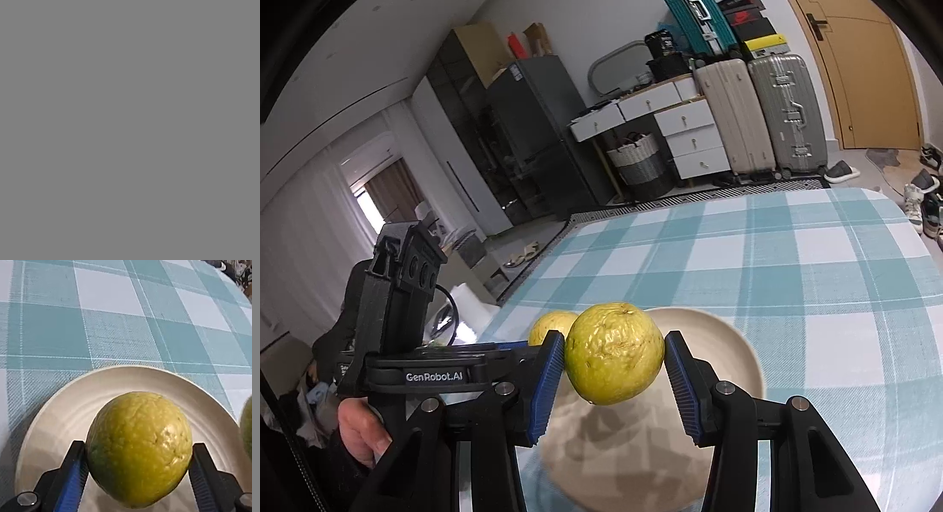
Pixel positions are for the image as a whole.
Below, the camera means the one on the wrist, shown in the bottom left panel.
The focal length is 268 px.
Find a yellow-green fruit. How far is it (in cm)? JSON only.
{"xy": [140, 448], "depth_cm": 10.0}
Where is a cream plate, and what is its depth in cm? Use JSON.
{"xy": [58, 420], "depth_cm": 17.2}
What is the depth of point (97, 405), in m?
0.198
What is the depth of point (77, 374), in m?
0.218
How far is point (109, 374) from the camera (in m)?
0.199
